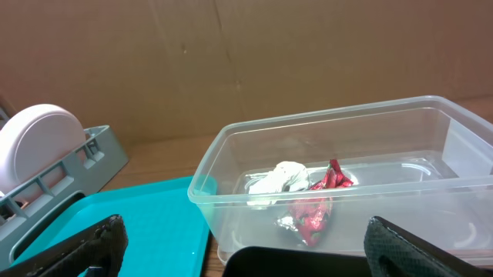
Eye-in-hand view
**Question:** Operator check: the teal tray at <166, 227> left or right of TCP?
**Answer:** left

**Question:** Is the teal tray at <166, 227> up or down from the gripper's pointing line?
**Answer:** down

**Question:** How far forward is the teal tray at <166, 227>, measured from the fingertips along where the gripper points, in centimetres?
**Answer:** around 22.1 cm

